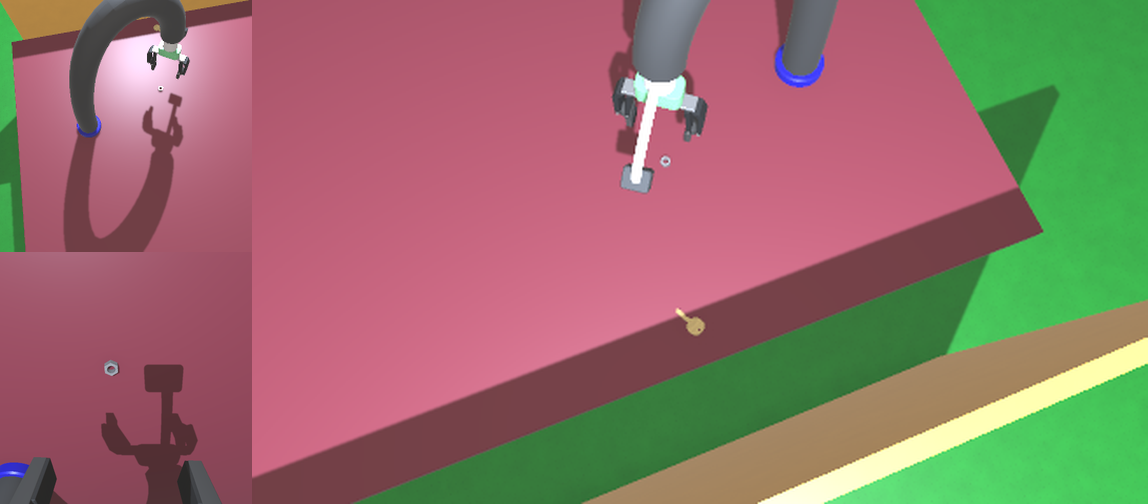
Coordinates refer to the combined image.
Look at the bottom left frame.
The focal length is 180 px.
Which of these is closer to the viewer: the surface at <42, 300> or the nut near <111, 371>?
The surface at <42, 300>
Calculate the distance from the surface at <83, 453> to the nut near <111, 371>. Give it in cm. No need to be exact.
Roughly 19 cm
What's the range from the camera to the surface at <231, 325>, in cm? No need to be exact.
Roughly 21 cm
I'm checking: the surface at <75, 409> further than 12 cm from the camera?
Yes
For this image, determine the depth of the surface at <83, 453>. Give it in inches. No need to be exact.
Roughly 13 in
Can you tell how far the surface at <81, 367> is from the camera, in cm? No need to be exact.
Roughly 22 cm
